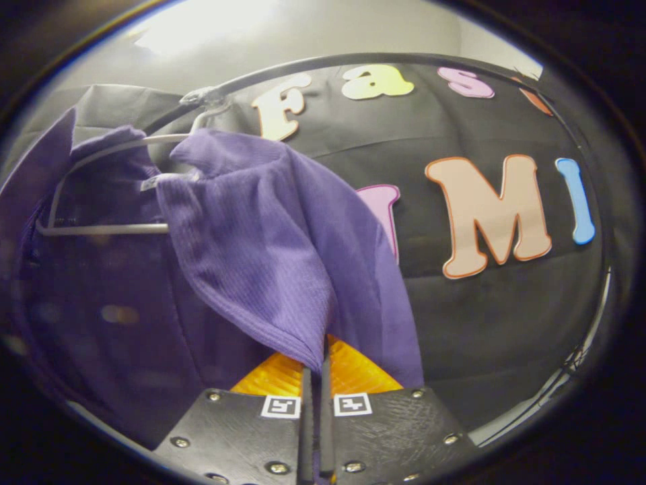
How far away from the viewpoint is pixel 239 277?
12.4 centimetres

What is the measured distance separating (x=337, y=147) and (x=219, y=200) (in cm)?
48.0

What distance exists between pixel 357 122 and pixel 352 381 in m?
0.63

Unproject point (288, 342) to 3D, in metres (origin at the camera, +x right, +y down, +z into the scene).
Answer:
(-0.018, 0.060, 0.101)

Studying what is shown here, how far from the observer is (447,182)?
15.97 inches

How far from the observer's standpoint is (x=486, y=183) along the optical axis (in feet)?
1.24

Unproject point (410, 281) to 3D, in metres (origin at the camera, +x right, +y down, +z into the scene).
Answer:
(0.200, 0.098, 0.451)

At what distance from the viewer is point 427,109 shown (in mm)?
447

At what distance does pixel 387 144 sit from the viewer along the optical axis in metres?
0.47

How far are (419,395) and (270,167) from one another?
0.609 ft

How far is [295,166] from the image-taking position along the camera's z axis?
0.18 meters

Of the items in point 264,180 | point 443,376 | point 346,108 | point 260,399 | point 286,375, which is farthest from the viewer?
point 346,108

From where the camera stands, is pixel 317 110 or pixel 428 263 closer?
pixel 428 263

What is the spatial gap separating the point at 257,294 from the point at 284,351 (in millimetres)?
42

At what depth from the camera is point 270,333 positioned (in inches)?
4.11

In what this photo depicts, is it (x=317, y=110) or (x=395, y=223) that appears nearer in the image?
(x=395, y=223)

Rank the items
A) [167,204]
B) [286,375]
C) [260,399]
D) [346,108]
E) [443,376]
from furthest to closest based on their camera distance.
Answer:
[346,108]
[443,376]
[167,204]
[286,375]
[260,399]

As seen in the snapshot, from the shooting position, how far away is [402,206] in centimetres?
45.7

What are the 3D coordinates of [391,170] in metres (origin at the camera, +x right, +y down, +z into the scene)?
(0.163, -0.193, 0.467)

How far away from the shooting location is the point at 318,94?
0.57 meters

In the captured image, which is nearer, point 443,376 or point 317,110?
point 443,376

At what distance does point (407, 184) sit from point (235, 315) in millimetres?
467

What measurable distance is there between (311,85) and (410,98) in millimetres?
362
